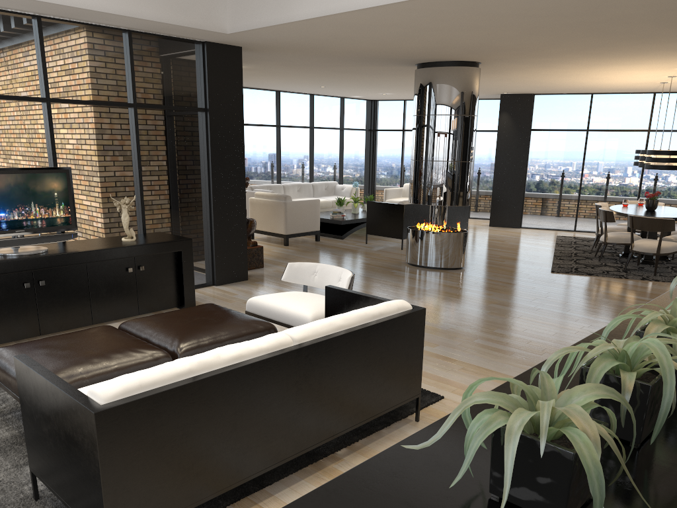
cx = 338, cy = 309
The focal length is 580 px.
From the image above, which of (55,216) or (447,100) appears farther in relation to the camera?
(447,100)

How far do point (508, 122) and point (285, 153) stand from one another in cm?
473

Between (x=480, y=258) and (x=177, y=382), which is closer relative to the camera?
(x=177, y=382)

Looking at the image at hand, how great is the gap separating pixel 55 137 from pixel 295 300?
290cm

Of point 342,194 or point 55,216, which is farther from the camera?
point 342,194

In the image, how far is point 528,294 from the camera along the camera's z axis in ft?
22.8

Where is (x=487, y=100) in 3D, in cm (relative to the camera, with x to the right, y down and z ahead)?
(341, -480, 1337)

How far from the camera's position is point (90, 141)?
18.9 feet

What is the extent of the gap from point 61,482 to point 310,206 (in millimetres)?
8096

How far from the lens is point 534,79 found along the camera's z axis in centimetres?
933

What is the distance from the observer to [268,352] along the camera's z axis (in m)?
2.70

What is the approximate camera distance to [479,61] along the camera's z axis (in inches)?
294

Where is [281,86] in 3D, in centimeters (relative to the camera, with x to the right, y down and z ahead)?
(-112, -435, 1139)

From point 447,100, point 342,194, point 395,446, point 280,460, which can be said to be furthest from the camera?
point 342,194

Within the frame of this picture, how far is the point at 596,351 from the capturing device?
1283mm

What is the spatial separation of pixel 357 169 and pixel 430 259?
22.4 feet

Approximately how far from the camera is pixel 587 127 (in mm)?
11658

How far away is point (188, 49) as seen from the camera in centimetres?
632

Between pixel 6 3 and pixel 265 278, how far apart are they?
3.91m

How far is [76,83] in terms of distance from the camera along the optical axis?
5557mm

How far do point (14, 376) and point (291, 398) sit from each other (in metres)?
1.62

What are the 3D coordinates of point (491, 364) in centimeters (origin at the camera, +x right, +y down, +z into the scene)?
(123, 44, 471)

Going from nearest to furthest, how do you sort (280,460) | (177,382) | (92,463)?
(92,463)
(177,382)
(280,460)
